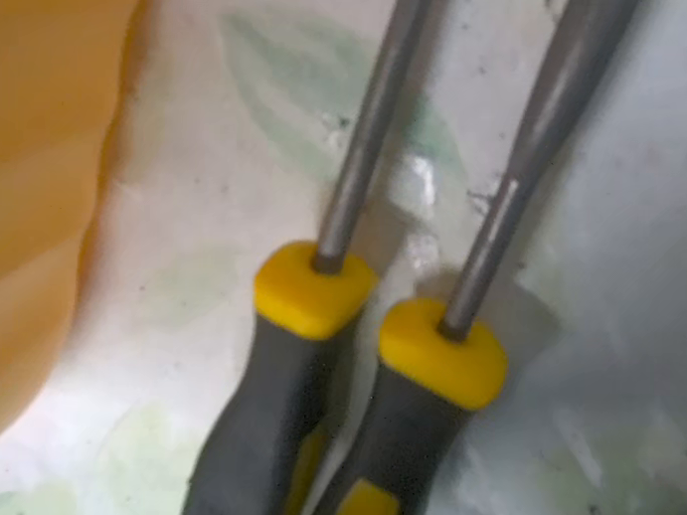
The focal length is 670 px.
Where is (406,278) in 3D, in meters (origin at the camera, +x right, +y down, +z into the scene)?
(0.009, 0.003, 0.093)

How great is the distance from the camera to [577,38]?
7.1 centimetres

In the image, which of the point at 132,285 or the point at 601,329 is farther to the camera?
the point at 132,285

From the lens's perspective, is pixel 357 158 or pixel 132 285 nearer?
pixel 357 158

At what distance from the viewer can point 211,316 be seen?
10.9 cm

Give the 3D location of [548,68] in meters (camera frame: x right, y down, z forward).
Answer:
(0.024, -0.021, 0.074)

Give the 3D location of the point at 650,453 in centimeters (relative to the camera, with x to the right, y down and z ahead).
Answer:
(4.2, 2.5, 8.9)

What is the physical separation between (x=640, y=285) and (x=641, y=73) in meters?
0.025

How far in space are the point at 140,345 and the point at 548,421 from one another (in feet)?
0.215

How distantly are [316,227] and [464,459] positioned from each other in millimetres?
39

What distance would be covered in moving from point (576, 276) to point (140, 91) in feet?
0.211

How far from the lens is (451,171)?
0.085 meters

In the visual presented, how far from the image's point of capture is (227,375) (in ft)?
0.370

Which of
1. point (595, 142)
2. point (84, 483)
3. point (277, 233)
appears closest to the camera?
point (595, 142)

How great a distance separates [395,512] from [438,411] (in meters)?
0.018

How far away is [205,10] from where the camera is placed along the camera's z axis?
0.090 m

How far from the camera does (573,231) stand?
0.081 metres

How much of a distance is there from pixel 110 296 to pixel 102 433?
0.027 meters

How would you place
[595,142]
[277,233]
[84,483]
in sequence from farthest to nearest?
[84,483] → [277,233] → [595,142]

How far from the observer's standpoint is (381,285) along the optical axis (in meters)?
0.095

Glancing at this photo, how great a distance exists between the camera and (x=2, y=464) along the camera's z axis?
0.470 feet

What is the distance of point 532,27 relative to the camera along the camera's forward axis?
0.074m

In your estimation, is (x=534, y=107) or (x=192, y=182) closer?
(x=534, y=107)
